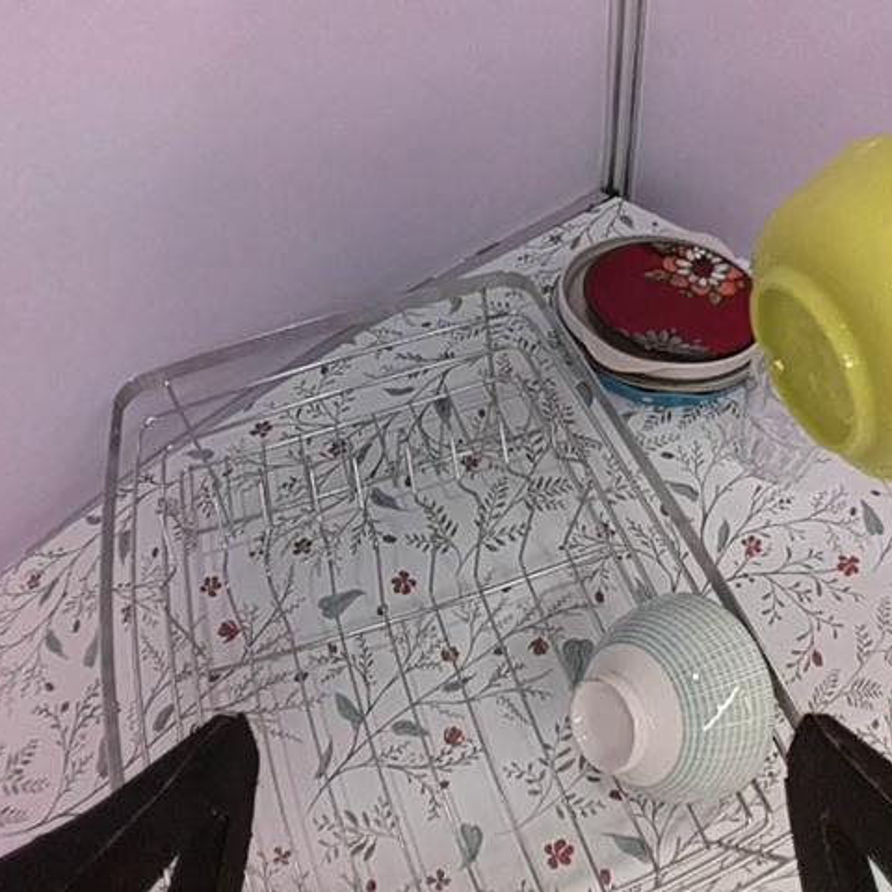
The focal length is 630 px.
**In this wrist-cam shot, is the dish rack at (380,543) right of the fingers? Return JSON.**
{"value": false}

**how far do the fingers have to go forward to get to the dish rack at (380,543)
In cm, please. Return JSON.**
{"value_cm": 29.5}

